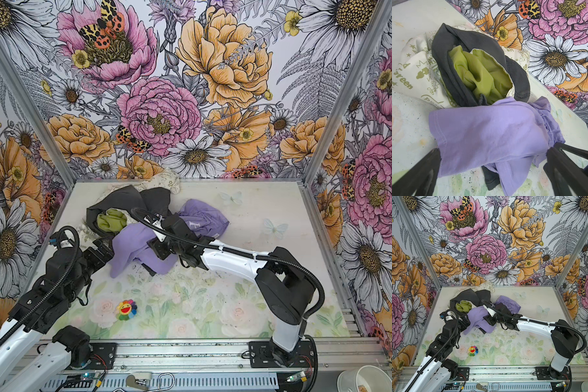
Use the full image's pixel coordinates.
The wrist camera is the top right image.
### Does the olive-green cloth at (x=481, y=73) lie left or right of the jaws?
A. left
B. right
A

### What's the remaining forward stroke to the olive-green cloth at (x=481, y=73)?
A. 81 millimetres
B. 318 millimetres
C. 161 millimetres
C

